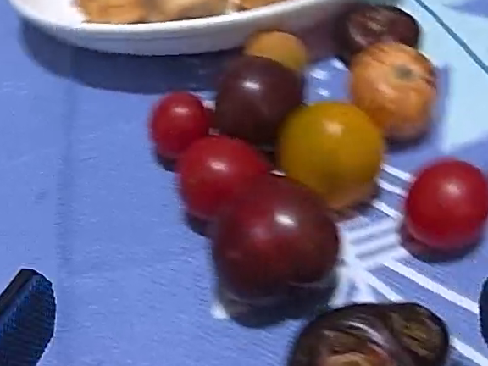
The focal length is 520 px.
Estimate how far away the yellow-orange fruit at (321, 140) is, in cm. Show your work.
True span ≈ 3.7 cm
Edges: (290, 116), (376, 183)
Span in pixels = √((376 - 290)² + (183 - 116)²) = 109 px
Distance from the camera = focal length × true span / span in pixels = 520 × 3.7 / 109 = 17.7 cm
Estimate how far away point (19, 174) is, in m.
0.214
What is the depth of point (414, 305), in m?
0.136
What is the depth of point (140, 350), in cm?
15.2
